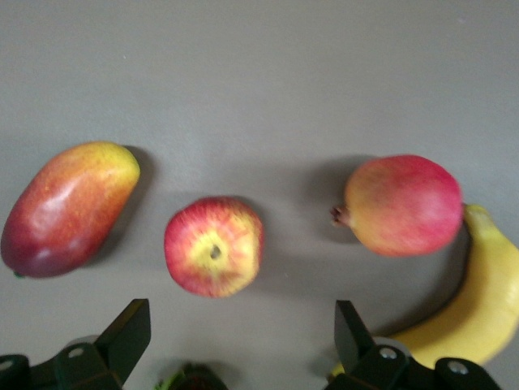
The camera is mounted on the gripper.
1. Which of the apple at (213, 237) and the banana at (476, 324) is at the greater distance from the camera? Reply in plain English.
Of the two, the apple at (213, 237) and the banana at (476, 324), the farther is the banana.
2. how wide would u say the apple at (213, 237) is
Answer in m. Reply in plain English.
The real-world width of the apple at (213, 237) is close to 0.066 meters.
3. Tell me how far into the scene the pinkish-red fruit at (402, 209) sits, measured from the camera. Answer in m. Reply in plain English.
The camera is separated from the pinkish-red fruit at (402, 209) by 0.198 meters.
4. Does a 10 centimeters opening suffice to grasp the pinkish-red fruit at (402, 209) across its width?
yes
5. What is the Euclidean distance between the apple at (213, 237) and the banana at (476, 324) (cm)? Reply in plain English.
distance from the apple at (213, 237) to the banana at (476, 324) is roughly 21.4 centimeters
